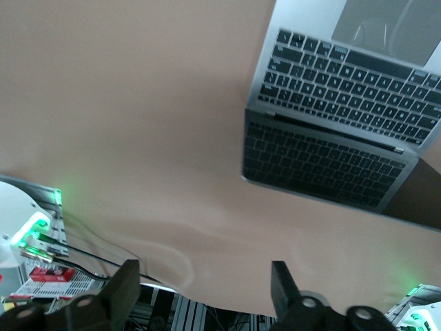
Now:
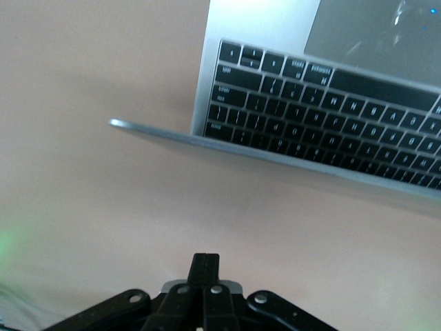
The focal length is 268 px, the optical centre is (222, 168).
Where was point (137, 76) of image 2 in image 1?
[218, 50]
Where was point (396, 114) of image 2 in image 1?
[386, 80]
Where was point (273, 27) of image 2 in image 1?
[314, 21]
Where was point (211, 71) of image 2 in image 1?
[270, 49]
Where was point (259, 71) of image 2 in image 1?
[301, 50]
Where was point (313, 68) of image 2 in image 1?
[336, 49]
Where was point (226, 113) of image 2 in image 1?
[275, 78]
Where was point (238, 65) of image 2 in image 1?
[288, 45]
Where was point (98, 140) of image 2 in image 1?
[181, 95]
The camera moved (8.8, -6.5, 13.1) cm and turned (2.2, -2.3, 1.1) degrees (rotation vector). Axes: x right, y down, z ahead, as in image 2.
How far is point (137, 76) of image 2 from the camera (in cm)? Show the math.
Match in image 1: (218, 50)
Lens distortion: small
With the camera's turn undone = (218, 50) rotated by (-2.2, 2.3, -1.1) degrees = (227, 62)
Parallax in x = 227 - 137 = 90 px
Pixels from centre = 227 - 222 = 5 px
Depth = (focal length * move right - pixels from centre * move ahead) / parallax = (268 * 8.8 - 5 * 13.1) / 90 = (2358.4 - 65.5) / 90 = 2292.9 / 90 = 25.5 cm
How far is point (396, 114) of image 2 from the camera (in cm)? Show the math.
Match in image 1: (386, 80)
Lens distortion: small
With the camera's turn undone = (386, 80) rotated by (-2.2, 2.3, -1.1) degrees = (397, 86)
Parallax in y = 86 - 114 = -28 px
Pixels from centre = 86 - 168 = -82 px
Depth = (focal length * move down - pixels from centre * move ahead) / parallax = (268 * (-6.5) - (-82) * 13.1) / (-28) = (-1742 - (-1074.2)) / (-28) = -667.8 / (-28) = 23.8 cm
